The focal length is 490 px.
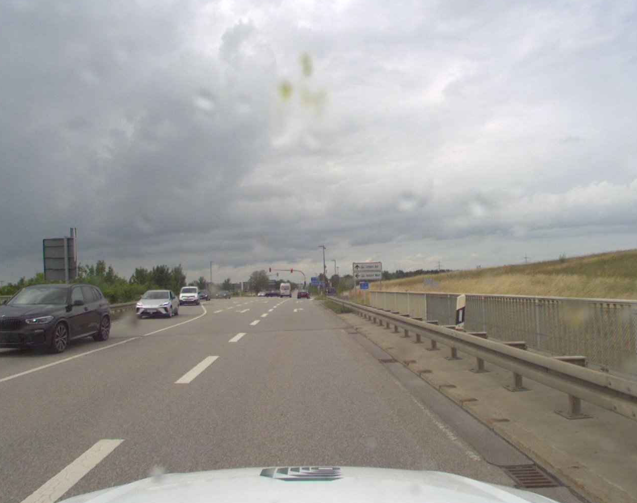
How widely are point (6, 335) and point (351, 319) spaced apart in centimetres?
1361

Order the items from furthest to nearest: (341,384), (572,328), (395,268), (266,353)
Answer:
(395,268) → (266,353) → (341,384) → (572,328)

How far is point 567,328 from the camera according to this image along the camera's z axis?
22.8ft

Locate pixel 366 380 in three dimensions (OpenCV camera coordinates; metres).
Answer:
(0.75, 2.04, 7.76)

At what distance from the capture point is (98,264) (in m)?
49.2

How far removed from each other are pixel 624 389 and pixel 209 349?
9.88 meters

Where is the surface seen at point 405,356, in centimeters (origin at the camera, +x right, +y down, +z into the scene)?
(173, 211, 987)

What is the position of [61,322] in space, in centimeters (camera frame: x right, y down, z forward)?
(-638, 173, 1172)

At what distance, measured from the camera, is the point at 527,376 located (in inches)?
212

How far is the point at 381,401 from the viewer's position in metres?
6.27

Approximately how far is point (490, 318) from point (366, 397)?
4.15 metres

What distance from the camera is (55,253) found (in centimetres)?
3198

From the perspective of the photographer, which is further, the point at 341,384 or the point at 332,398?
the point at 341,384

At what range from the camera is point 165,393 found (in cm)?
689

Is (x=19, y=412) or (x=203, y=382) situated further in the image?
(x=203, y=382)

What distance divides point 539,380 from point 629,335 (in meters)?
1.39

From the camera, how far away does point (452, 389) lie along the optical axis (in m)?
6.64

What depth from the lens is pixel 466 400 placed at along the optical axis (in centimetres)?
597

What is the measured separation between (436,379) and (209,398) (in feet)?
11.2

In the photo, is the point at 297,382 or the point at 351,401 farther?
the point at 297,382

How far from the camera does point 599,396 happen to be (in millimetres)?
4117

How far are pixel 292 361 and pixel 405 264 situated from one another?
1979 cm

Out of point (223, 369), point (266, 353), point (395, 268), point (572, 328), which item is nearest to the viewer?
point (572, 328)
